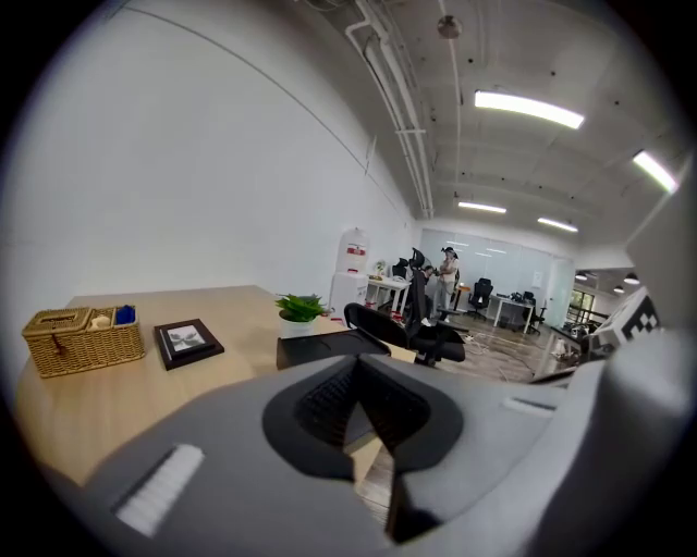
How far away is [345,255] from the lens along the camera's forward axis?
1681 millimetres

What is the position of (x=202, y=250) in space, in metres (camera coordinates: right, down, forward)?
(-0.754, -0.134, 0.652)

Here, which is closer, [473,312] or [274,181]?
[274,181]

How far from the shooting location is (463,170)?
3.13m

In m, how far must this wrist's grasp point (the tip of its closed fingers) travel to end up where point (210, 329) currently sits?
0.53

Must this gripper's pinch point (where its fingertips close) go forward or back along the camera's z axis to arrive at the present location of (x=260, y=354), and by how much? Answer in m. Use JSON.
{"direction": "forward", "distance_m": 0.261}

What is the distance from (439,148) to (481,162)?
3.412 ft

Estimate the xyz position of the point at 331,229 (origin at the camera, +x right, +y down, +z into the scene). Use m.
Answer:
(-0.192, -0.466, 1.534)

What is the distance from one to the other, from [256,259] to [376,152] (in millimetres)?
2127

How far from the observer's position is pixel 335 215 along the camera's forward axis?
60.81 inches

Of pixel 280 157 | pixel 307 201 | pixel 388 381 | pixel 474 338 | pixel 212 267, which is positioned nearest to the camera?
pixel 388 381

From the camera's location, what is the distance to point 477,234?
3.73 m

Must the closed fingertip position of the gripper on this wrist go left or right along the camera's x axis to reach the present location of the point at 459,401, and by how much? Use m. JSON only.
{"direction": "right", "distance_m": 0.030}

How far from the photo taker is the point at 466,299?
3.87 meters

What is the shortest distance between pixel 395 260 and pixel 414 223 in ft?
5.97

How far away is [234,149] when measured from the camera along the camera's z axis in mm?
637

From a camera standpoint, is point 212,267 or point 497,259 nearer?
point 212,267

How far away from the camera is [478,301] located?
354.0 centimetres

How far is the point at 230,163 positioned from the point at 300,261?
0.83m

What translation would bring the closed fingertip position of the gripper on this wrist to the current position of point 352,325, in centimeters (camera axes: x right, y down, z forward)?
(-0.3, 27.3, 95.7)

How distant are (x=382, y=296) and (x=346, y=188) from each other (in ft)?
7.40

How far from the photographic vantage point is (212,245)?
697mm

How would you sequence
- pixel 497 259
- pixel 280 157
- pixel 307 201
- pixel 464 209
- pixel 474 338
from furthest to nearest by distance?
1. pixel 464 209
2. pixel 497 259
3. pixel 474 338
4. pixel 307 201
5. pixel 280 157

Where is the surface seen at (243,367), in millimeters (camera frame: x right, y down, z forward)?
(-247, 206, 306)

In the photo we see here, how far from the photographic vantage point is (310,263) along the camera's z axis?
1.40 meters

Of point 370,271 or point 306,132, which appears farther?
point 370,271

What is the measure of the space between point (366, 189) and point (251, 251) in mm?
1619
